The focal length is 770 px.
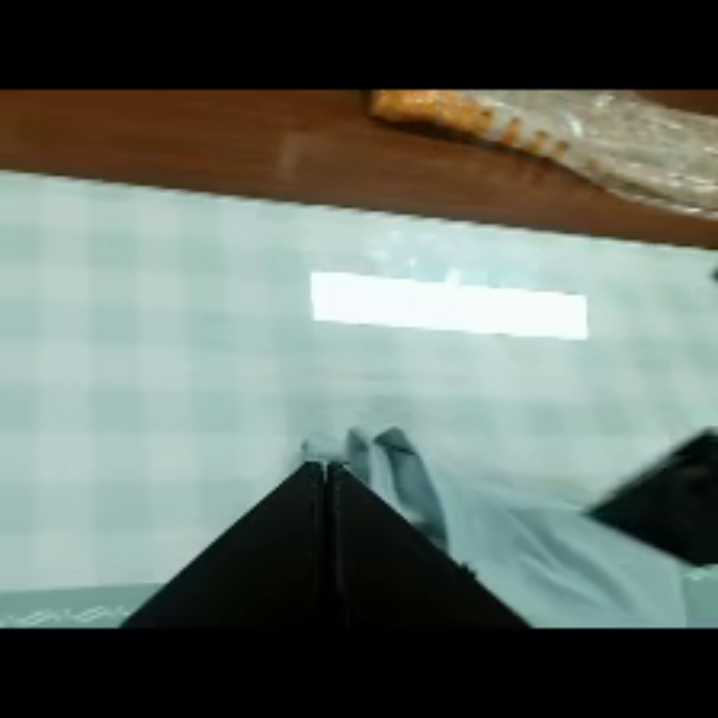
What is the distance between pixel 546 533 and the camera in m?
0.651

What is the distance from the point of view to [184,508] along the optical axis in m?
0.565

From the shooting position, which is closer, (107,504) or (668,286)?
(107,504)

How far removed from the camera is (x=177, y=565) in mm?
545

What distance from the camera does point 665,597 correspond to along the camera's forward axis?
2.151 ft

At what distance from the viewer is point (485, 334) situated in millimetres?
745

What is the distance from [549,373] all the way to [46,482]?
0.465 meters

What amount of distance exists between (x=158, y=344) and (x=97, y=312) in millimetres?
55

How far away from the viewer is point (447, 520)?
62.7 cm

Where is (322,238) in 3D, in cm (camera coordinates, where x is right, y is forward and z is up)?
(-1.2, 74.3, 12.8)

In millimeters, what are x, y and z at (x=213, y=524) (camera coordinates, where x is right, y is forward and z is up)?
(-89, 566, -112)

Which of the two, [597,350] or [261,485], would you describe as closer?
[261,485]

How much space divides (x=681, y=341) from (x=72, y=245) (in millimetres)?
627

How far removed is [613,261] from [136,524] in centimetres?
60.0

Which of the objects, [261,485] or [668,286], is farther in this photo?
[668,286]

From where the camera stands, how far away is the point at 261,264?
0.703m

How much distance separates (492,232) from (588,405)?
0.214 meters

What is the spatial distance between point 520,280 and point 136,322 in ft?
1.304

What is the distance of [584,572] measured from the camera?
645 mm

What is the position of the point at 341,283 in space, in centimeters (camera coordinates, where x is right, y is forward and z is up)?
(0.6, 72.1, 8.2)

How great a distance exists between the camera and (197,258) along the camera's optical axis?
2.245 ft
